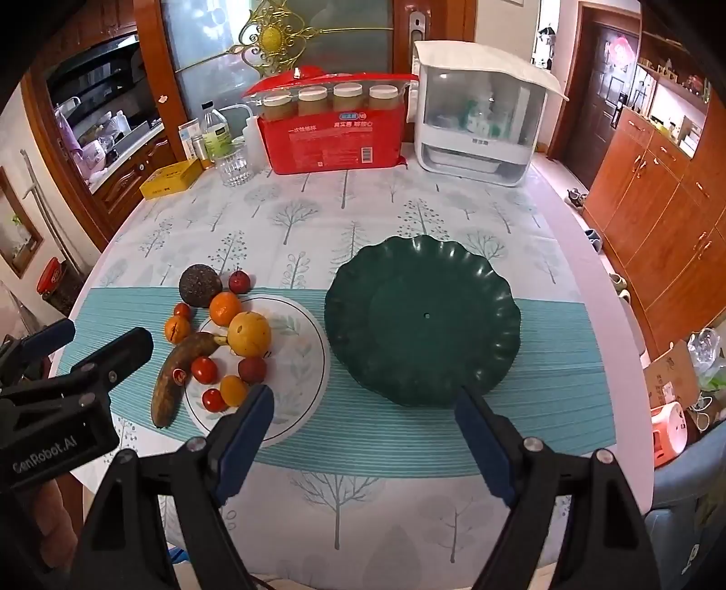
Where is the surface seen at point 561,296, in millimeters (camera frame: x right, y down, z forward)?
(312, -25, 357)

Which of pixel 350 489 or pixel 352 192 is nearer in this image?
pixel 350 489

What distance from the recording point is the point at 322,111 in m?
0.422

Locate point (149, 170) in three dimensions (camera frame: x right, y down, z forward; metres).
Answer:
(-1.358, -0.899, 1.191)

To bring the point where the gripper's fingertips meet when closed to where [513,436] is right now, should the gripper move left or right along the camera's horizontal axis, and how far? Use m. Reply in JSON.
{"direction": "right", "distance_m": 0.049}

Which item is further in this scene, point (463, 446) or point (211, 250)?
point (211, 250)

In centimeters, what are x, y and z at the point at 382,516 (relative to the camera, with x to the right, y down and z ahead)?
(1.8, 20.3, 22.2)

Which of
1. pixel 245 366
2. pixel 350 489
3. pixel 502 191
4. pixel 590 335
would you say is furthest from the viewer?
pixel 502 191

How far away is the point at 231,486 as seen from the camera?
0.222ft

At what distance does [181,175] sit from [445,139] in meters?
0.632

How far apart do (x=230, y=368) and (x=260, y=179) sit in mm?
448

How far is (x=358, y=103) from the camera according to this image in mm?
413

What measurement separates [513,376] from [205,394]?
1.200ft

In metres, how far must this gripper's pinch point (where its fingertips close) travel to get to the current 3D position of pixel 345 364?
0.156

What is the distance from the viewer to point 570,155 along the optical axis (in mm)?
2060

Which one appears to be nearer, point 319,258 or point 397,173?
point 319,258

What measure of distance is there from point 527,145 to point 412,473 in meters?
0.606

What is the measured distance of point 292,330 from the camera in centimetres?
34.0

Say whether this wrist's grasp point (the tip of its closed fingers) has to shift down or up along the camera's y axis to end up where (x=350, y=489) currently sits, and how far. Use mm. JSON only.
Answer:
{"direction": "down", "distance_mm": 143}

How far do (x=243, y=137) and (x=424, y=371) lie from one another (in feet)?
2.335

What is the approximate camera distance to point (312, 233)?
43.5cm

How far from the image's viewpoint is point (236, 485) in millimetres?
71

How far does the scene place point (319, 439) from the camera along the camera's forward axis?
26.9 cm

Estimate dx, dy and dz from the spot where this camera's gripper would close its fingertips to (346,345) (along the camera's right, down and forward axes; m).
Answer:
(-0.020, -0.001, 0.167)

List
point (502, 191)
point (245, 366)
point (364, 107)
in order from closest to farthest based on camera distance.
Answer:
1. point (245, 366)
2. point (364, 107)
3. point (502, 191)

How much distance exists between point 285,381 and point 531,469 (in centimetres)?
28.1

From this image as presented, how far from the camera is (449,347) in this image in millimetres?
311
